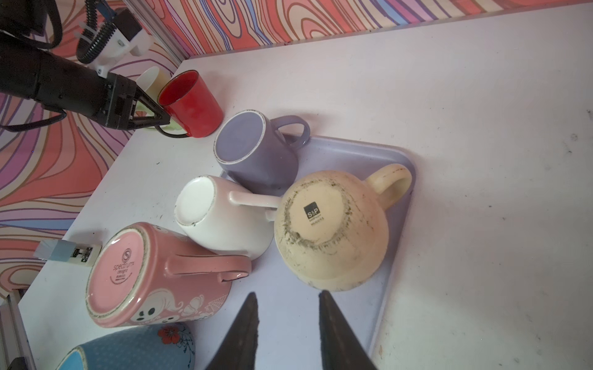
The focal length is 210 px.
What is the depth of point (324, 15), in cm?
40.5
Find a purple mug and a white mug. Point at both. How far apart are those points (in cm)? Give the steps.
Purple mug: at (254, 154), depth ≈ 22.5 cm
White mug: at (225, 216), depth ≈ 20.3 cm
Difference across the image ≈ 6.4 cm
Depth difference = 22.5 - 20.3 = 2.2 cm
Total distance = √(difference across the image² + depth difference²) = √(6.4² + 2.2²) = 6.8 cm
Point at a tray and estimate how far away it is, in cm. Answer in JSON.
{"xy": [289, 344], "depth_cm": 21.1}
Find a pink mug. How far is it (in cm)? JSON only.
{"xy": [157, 280], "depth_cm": 17.9}
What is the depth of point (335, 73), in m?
0.352
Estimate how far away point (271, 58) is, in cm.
45.1
